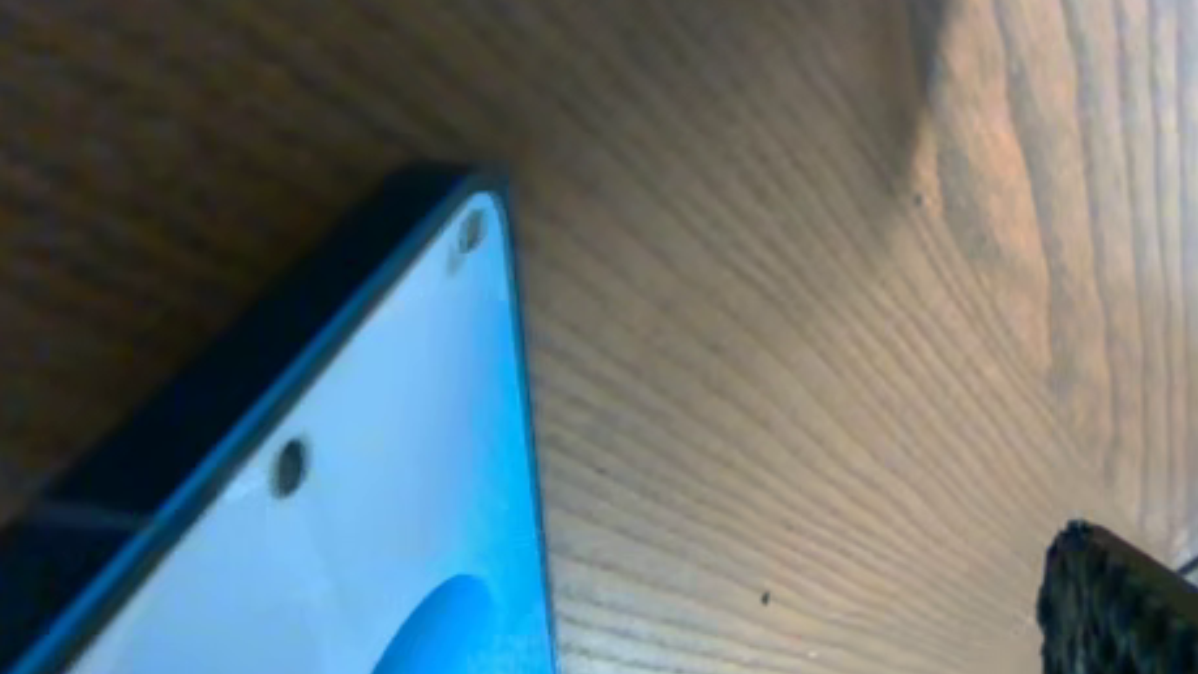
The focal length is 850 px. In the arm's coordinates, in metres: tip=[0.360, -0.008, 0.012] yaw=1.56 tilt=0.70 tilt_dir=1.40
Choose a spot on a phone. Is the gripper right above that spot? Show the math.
Phone: at (267, 578)
Where the gripper would land: (591, 443)
Offset right in the picture ≈ -0.039 m
Offset up in the picture ≈ 0.032 m, after correcting for the viewing angle (in raw pixels, the point is below the landing spot)
Picture right, in the arm's axes = (cos(yaw), sin(yaw)) = (cos(1.56), sin(1.56)) = (0.011, 1.000)
Picture up, in the arm's axes = (-sin(yaw), cos(yaw)) = (-1.000, 0.011)
Move = offset right × picture right + offset up × picture up = -0.039 × (0.011, 1.000) + 0.032 × (-1.000, 0.011) = (-0.032, -0.039) m
Target = tip + move = (0.360, -0.008) + (-0.032, -0.039) = (0.328, -0.047) m
Length of the move = √((-0.032)² + (-0.039)²) = 0.050 m
Lined up (within 0.02 m)? 0.050 ≥ 0.02, so no
